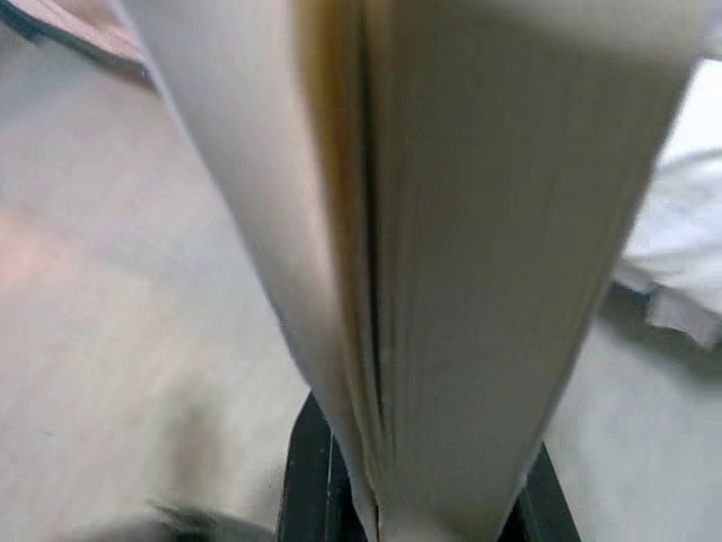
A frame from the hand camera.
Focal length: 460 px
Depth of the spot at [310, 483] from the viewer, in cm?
approximately 6.6 centimeters
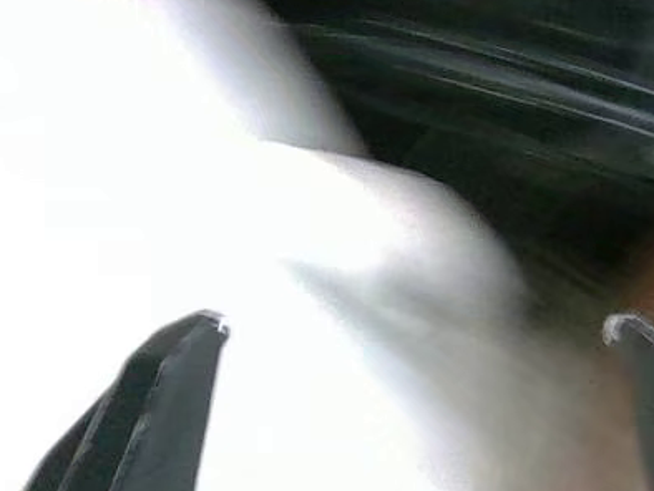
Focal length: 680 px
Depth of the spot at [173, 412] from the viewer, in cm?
approximately 8.8 centimeters
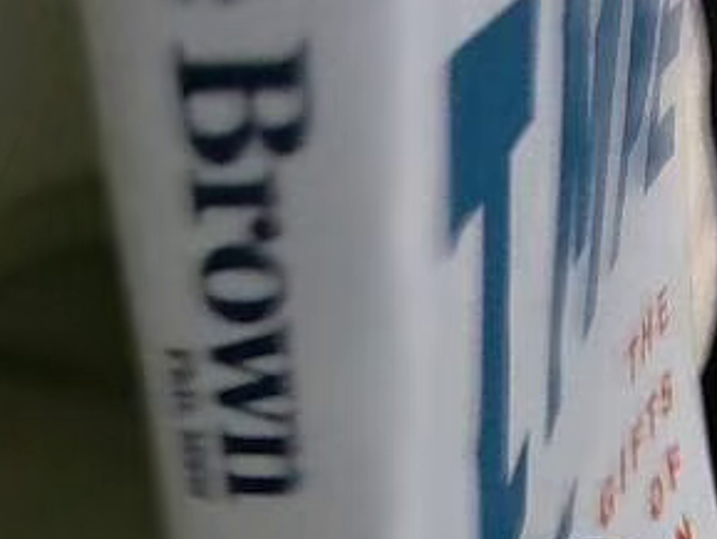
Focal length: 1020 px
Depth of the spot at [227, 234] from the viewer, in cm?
approximately 5.7 centimeters
